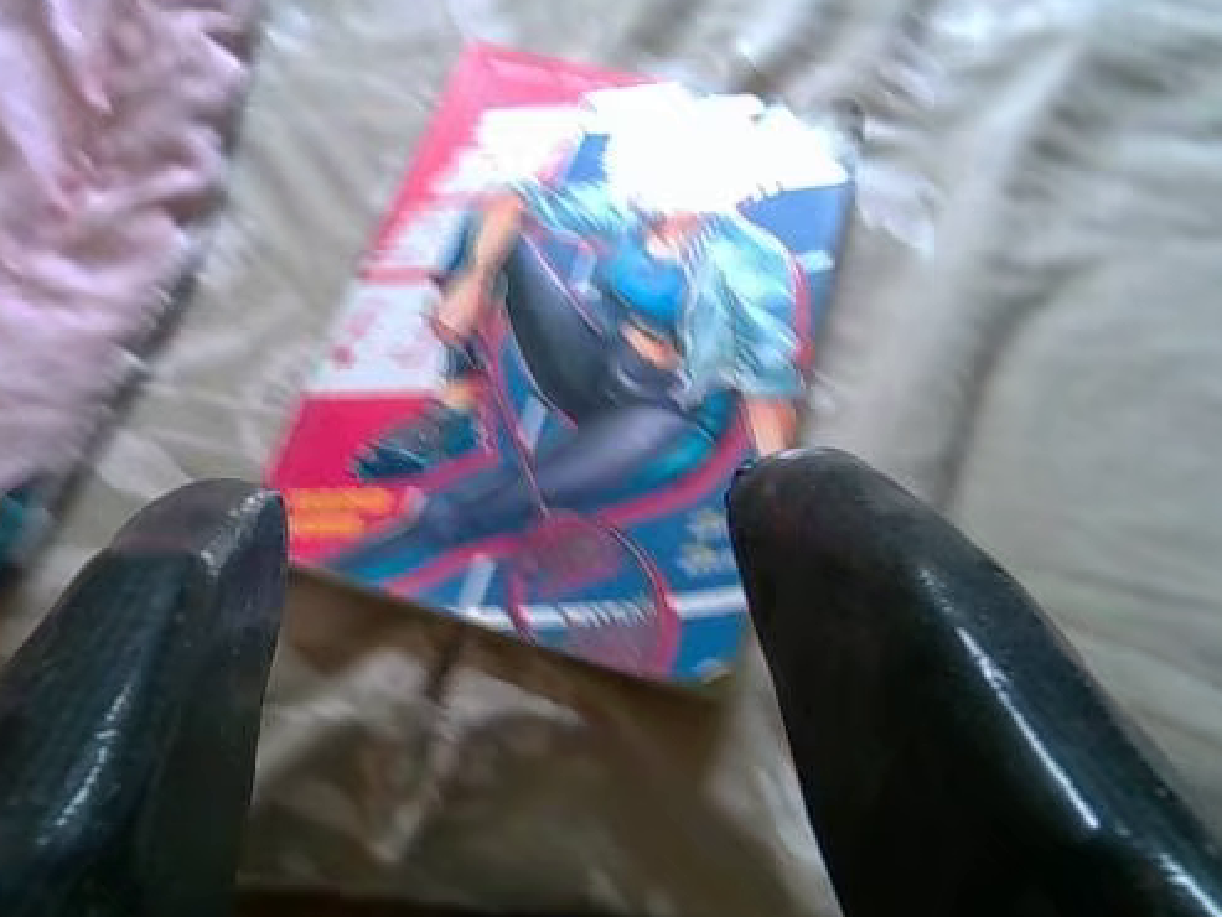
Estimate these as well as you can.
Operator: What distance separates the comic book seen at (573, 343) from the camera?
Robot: 12.4 in
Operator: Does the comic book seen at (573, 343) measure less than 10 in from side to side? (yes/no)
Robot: yes
